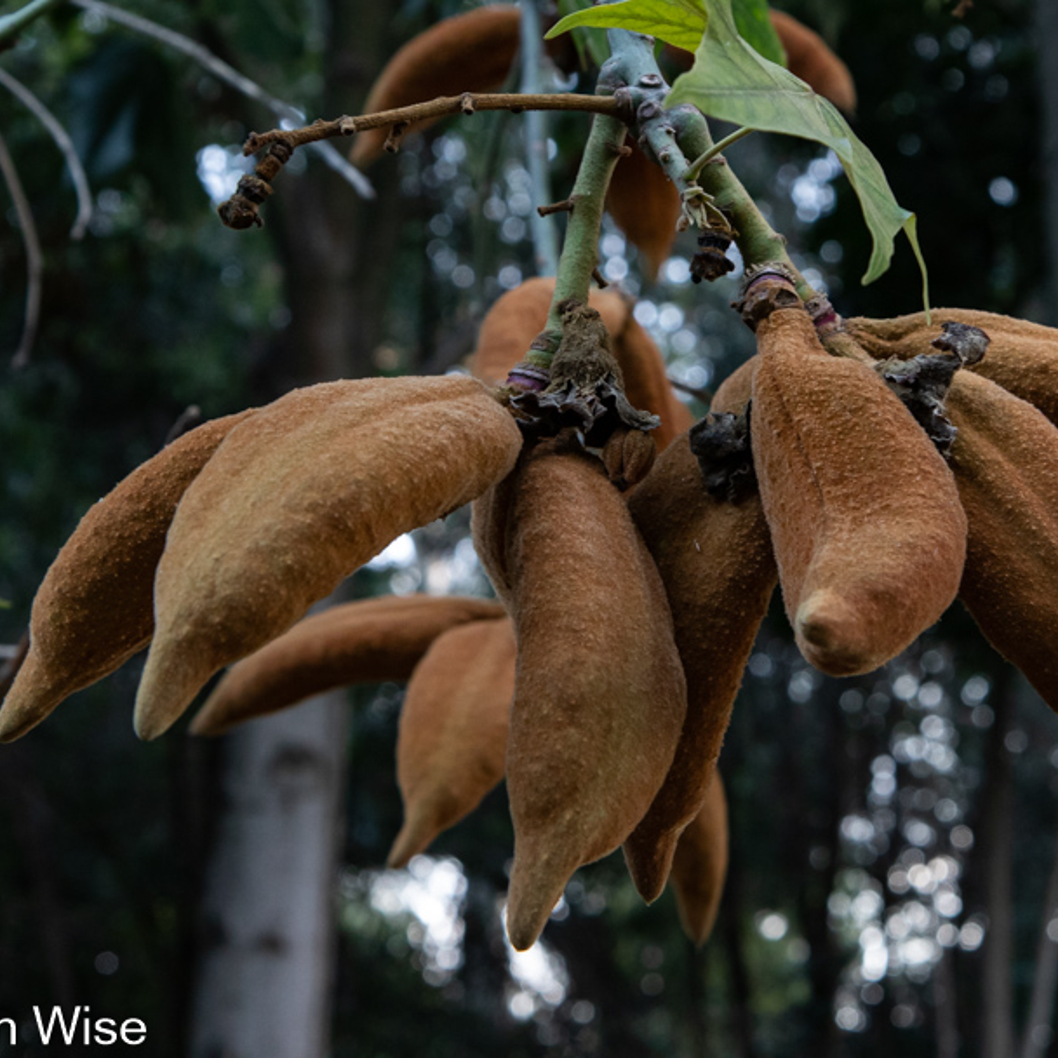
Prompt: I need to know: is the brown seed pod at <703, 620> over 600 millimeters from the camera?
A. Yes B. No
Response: B.

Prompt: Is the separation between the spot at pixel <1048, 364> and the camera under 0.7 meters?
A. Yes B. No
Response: A.

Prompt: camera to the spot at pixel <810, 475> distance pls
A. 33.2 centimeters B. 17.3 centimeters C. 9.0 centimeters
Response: A.

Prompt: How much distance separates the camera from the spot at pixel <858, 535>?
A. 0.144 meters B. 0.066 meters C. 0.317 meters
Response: C.

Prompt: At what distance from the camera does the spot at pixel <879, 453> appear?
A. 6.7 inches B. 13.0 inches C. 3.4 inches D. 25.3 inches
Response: B.

